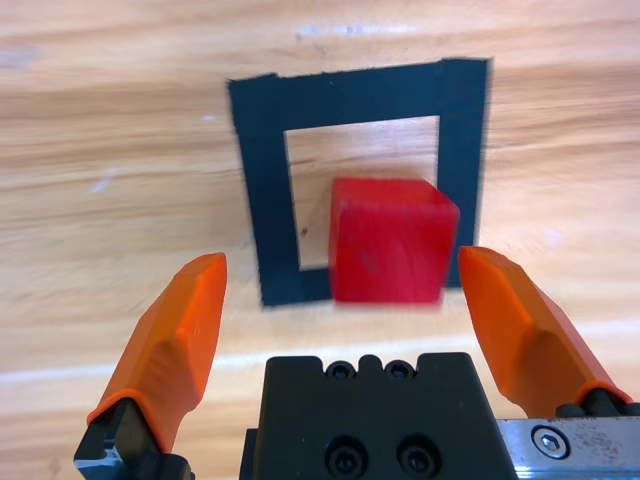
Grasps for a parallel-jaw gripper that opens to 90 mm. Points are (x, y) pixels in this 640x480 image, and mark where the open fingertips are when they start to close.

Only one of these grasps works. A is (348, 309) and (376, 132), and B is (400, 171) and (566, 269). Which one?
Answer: A

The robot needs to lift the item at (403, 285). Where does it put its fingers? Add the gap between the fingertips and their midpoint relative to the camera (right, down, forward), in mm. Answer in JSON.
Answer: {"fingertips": [[274, 209], [473, 257]], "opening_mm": 88, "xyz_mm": [25, -4, 166]}

